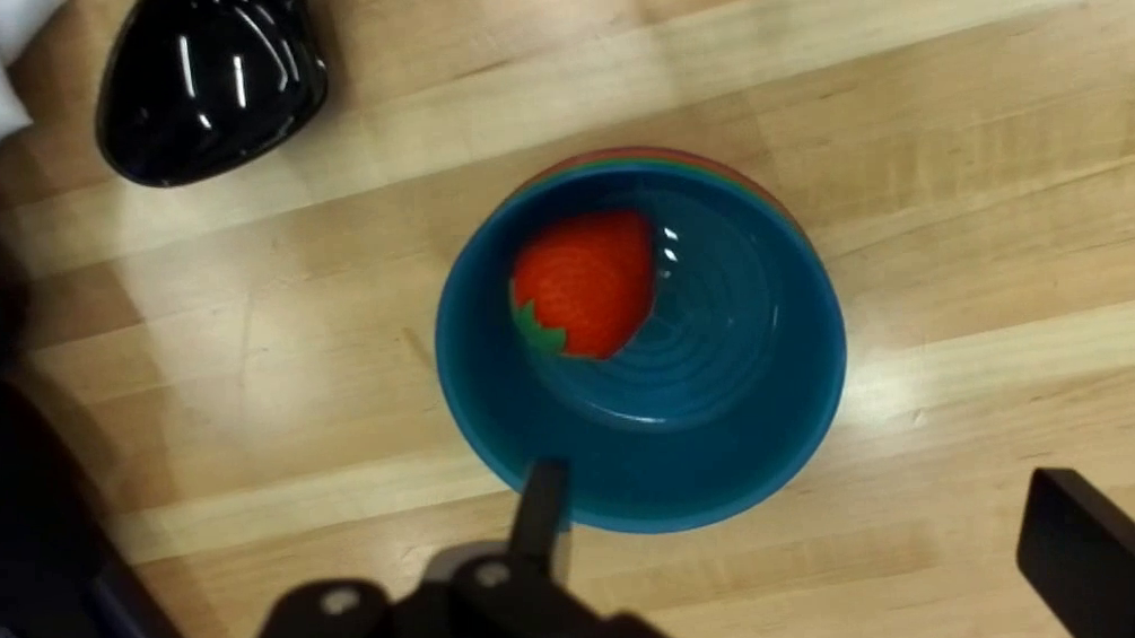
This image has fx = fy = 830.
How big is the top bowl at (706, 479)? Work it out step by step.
Physical span ≈ 12.2 cm
Opposite edges: (461, 433), (818, 255)
Apparent span = sqrt((818 - 461)^2 + (433 - 255)^2) = 399 px
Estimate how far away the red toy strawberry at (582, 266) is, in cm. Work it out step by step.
Physical span ≈ 4.5 cm
Opposite edges: (582, 215), (582, 357)
Apparent span = 357 - 215 = 142 px
Depth = focal length * physical span / apparent span = 830 * 4.5 / 142 = 26.3 cm
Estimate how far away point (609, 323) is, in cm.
25.3
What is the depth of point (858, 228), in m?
0.291
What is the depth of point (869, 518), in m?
0.346
